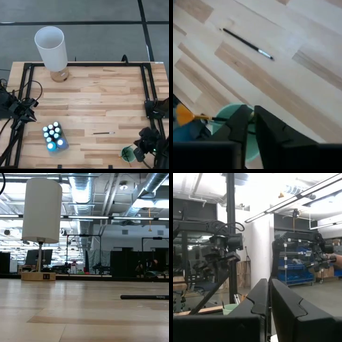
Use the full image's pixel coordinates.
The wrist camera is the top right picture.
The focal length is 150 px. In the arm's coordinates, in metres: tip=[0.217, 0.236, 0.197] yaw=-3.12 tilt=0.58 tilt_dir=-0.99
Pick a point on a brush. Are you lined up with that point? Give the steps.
Brush: at (246, 43)
Spot straight below the gripper: (276, 107)
Error right in the picture ≈ -0.061 m
Error up in the picture ≈ 0.140 m
Picture right, in the arm's axes = (cos(yaw), sin(yaw)) = (cos(-3.12), sin(-3.12)) = (-1.000, -0.022)
Picture up, in the arm's axes = (-sin(yaw), cos(yaw)) = (0.022, -1.000)
Move = error right · picture right + error up · picture up = -0.061 · (-1.000, -0.022) + 0.140 · (0.022, -1.000) = (0.064, -0.139) m
New position = tip + move = (0.217, 0.236) + (0.064, -0.139) = (0.281, 0.097) m
Length of the move = √(0.064² + (-0.139)²) = 0.153 m
Lined up (within 0.02 m)? 0.153 ≥ 0.02, so no
